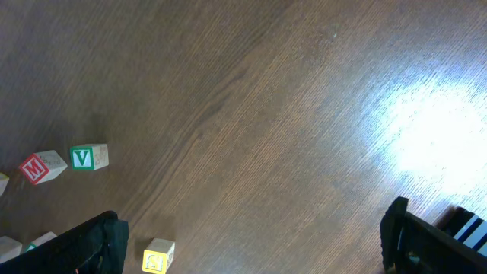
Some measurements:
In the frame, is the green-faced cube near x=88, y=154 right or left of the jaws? Left
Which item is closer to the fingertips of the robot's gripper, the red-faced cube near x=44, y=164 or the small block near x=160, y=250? The small block
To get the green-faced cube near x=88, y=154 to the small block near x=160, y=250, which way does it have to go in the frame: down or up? Down
